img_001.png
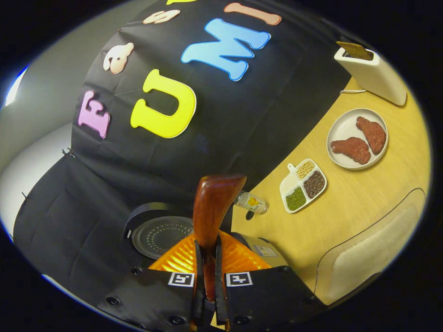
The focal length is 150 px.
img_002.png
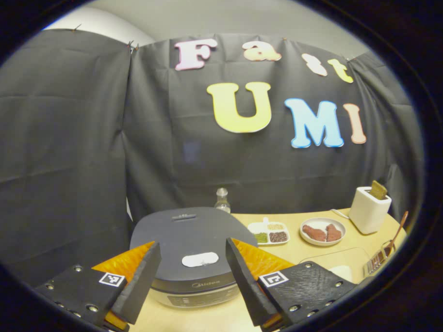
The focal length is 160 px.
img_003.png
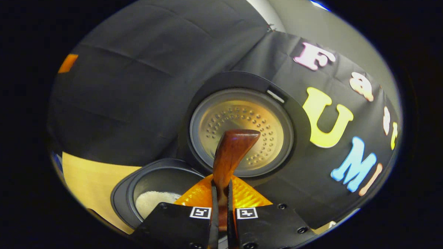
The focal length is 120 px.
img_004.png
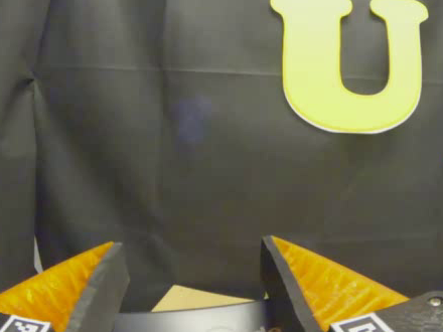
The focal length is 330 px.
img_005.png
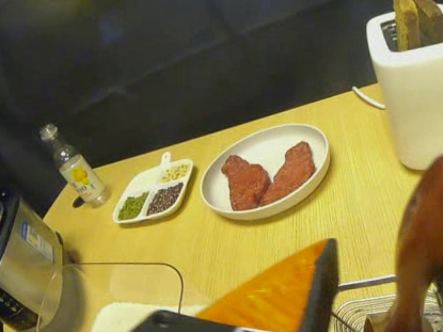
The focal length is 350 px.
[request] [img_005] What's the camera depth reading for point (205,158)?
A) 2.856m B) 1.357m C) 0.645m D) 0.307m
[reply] C
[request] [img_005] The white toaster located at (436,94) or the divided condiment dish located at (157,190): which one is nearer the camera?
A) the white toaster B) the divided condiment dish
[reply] A
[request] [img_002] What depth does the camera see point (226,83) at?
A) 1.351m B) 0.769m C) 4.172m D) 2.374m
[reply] B
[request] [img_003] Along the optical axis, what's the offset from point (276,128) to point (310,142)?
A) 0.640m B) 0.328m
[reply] B
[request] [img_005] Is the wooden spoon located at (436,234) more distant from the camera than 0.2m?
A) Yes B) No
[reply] B
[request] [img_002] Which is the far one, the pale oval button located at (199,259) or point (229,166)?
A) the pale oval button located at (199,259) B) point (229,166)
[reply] B
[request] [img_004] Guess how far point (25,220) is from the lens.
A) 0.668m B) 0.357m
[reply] A
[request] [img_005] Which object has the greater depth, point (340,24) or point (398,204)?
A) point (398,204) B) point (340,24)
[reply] B
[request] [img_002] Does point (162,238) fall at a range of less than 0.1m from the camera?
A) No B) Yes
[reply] A
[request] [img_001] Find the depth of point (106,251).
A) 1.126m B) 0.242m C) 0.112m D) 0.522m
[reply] D
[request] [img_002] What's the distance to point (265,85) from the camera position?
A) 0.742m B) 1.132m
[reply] A
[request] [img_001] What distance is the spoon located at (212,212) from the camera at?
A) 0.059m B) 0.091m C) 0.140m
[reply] B
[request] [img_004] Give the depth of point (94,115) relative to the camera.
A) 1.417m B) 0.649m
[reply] B
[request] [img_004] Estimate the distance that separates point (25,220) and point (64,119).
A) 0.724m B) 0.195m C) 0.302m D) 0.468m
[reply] C
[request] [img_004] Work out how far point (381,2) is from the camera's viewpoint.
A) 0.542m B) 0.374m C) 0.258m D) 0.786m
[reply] A
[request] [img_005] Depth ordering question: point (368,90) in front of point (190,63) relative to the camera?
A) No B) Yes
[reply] B
